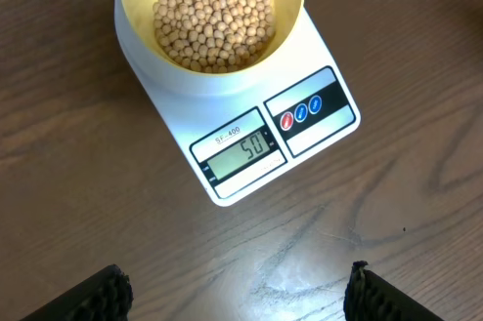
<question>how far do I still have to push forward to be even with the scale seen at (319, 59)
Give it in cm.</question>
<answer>about 21.7 cm</answer>
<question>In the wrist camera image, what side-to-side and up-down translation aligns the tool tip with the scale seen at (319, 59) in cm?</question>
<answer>right by 6.7 cm, up by 4.3 cm</answer>
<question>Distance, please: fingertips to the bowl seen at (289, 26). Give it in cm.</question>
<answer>about 18.1 cm</answer>
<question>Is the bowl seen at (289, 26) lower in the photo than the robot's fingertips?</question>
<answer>no</answer>
